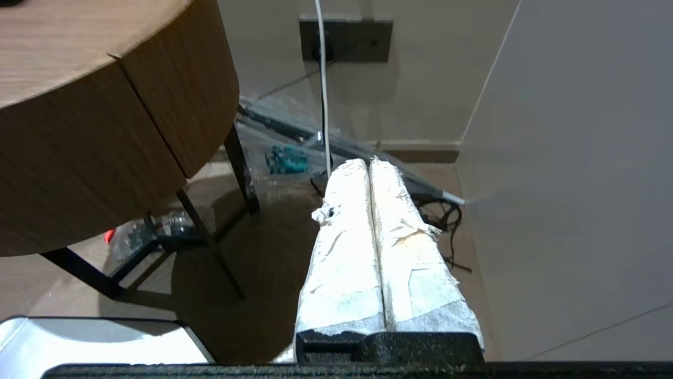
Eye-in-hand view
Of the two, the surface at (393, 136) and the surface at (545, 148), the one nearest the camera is the surface at (545, 148).
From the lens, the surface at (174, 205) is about 88.4 centimeters away.
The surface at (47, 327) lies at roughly 45.7 centimeters from the camera.
